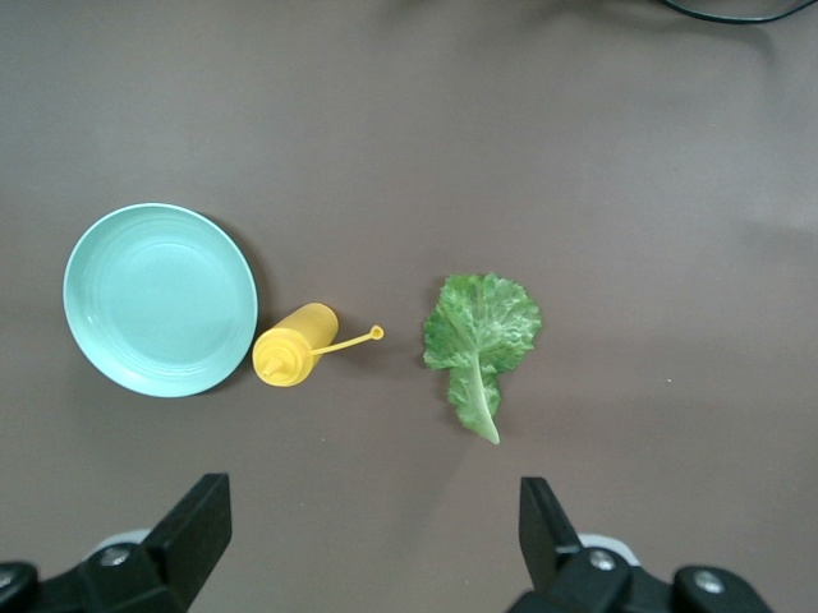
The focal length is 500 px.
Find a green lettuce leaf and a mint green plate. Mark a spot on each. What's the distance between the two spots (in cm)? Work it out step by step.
Green lettuce leaf: at (481, 344), depth ≈ 50.6 cm
Mint green plate: at (160, 302), depth ≈ 51.8 cm
Offset in the image plane ≈ 33.8 cm
Depth offset = 51.8 − 50.6 = 1.2 cm
Total distance = √(offset in the image plane² + depth offset²) = √(33.8² + 1.2²) = 33.8 cm
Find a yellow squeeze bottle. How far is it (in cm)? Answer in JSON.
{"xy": [294, 351], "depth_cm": 38.0}
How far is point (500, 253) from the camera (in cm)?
51.2
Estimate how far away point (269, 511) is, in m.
0.56
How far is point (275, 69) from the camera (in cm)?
48.6
